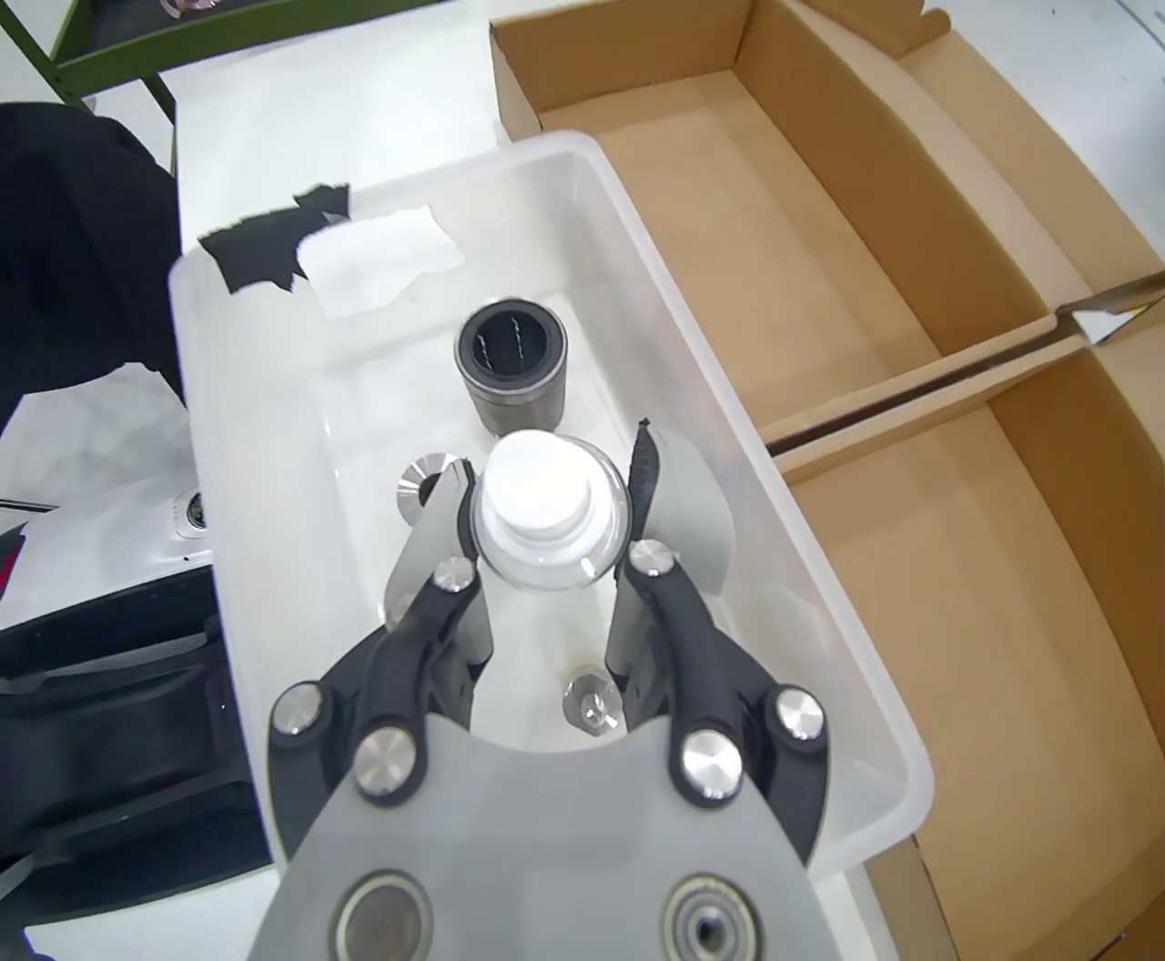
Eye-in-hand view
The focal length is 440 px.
Where along the depth axis is the white label, counting from the camera? (Unit: millimetres) Number only.
Answer:
221
Okay, and how long is the white label? (Unit: millimetres) Number only.
Answer:
74
